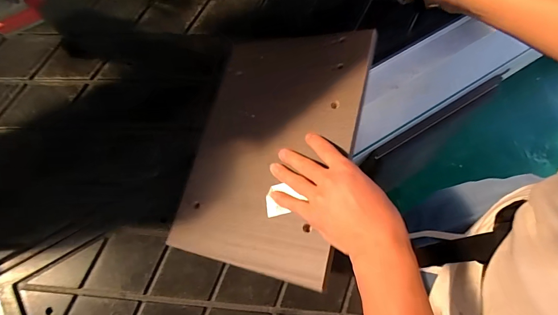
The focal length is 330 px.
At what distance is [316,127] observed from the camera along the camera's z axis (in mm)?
440

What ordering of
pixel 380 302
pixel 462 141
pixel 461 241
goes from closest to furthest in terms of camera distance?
pixel 380 302 < pixel 461 241 < pixel 462 141

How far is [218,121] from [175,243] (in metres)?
0.195

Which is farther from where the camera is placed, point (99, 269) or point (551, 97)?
point (551, 97)

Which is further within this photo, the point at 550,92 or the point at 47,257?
the point at 550,92

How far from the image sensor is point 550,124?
149.5 centimetres

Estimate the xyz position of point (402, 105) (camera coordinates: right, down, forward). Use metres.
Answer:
(0.259, -0.108, 0.692)

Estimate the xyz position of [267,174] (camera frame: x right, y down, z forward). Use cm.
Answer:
(-1.5, 2.3, 44.3)

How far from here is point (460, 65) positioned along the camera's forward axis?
2.277 ft

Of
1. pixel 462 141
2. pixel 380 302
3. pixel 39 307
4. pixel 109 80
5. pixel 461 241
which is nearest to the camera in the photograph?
pixel 380 302

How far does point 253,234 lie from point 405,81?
1.375ft

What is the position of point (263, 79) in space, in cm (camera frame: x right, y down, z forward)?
(-2.5, -12.5, 52.4)

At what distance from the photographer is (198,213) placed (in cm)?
47.2

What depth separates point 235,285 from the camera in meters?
0.478

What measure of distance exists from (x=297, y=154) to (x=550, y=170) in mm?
1539

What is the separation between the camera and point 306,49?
1.708 ft

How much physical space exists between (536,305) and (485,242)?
13.5 centimetres

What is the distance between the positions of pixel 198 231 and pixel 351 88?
0.929 ft

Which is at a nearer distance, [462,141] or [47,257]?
[47,257]

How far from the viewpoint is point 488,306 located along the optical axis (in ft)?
1.070

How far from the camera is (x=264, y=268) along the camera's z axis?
0.395 meters

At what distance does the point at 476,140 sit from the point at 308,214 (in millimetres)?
1437

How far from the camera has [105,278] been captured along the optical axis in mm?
479
